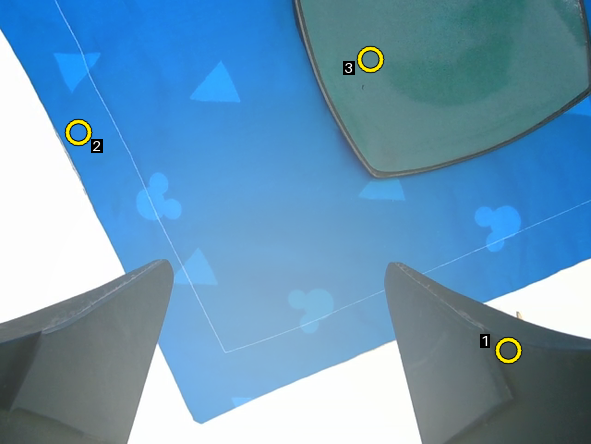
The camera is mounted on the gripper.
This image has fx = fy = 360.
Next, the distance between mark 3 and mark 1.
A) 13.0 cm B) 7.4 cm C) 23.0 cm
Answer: C
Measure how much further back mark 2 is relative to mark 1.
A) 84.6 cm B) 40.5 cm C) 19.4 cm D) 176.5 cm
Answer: C
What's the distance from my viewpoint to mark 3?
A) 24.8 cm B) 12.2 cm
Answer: A
